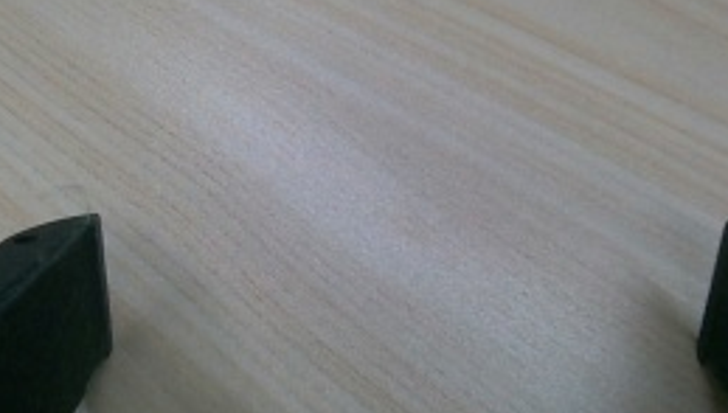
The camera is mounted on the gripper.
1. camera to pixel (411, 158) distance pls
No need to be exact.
11 centimetres
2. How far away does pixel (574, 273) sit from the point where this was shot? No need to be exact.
10 centimetres
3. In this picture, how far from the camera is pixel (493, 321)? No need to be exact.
10 centimetres
